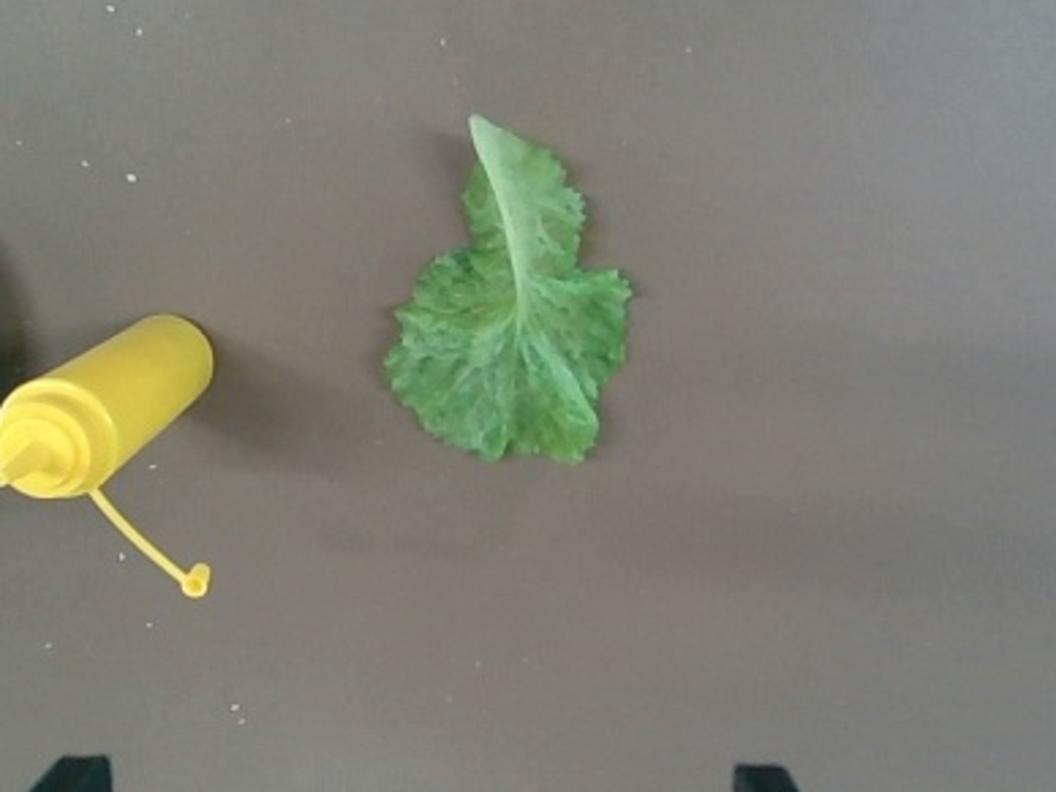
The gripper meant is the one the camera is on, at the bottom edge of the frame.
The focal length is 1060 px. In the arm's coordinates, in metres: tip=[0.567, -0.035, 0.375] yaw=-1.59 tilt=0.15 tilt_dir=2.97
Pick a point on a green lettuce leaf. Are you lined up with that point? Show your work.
Green lettuce leaf: at (510, 347)
Where the gripper would land: (487, 335)
Gap right in the picture ≈ 0.011 m
Gap up in the picture ≈ -0.006 m
Picture right, in the arm's axes = (cos(yaw), sin(yaw)) = (cos(-1.59), sin(-1.59)) = (-0.019, -1.000)
Picture up, in the arm's axes = (-sin(yaw), cos(yaw)) = (1.000, -0.019)
Move = gap right × picture right + gap up × picture up = 0.011 × (-0.019, -1.000) + (-0.006) × (1.000, -0.019) = (-0.006, -0.011) m
New position = tip + move = (0.567, -0.035) + (-0.006, -0.011) = (0.561, -0.046) m
Length of the move = √((-0.006)² + (-0.011)²) = 0.013 m
Lined up (within 0.02 m)? 0.013 < 0.02, so yes
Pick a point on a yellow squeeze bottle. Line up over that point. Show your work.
Yellow squeeze bottle: at (88, 415)
Where the gripper would land: (487, 335)
Gap right in the picture ≈ -0.149 m
Gap up in the picture ≈ -0.005 m
Picture right, in the arm's axes = (cos(yaw), sin(yaw)) = (cos(-1.59), sin(-1.59)) = (-0.019, -1.000)
Picture up, in the arm's axes = (-sin(yaw), cos(yaw)) = (1.000, -0.019)
Move = gap right × picture right + gap up × picture up = -0.149 × (-0.019, -1.000) + (-0.005) × (1.000, -0.019) = (-0.002, 0.149) m
New position = tip + move = (0.567, -0.035) + (-0.002, 0.149) = (0.565, 0.114) m
Length of the move = √((-0.002)² + 0.149²) = 0.149 m
Lined up before moving (within 0.02 m)? 0.149 ≥ 0.02, so no
